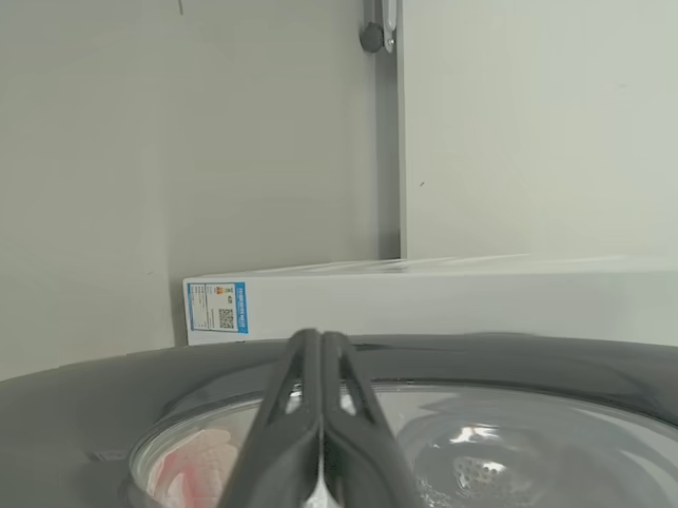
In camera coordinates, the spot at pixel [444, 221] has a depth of 0.979 m.
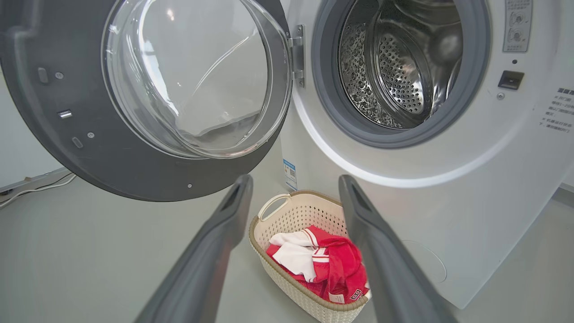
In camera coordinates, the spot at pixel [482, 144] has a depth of 0.318 m.
